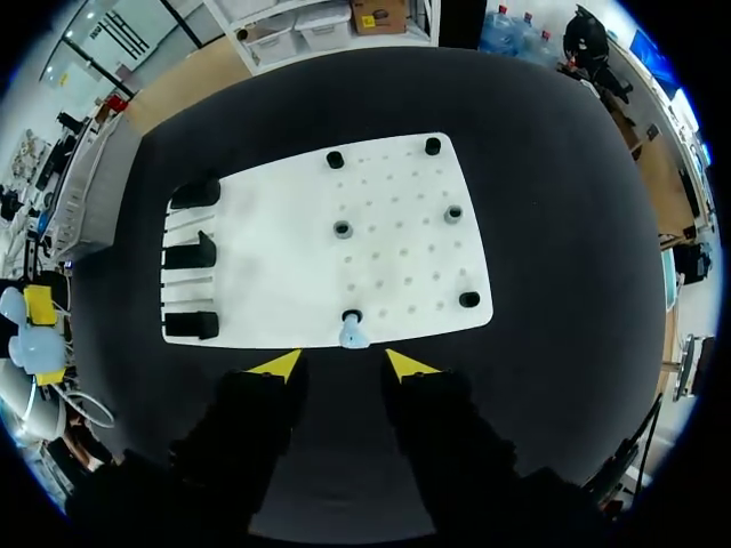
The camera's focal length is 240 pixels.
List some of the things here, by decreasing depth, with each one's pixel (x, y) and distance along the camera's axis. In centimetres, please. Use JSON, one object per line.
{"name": "black cylindrical peg", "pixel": [335, 159], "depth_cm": 17.4}
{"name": "white pegboard", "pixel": [386, 230], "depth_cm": 16.9}
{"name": "black cylindrical peg", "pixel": [433, 145], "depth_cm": 16.4}
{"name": "light blue plastic peg", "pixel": [351, 337], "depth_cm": 12.9}

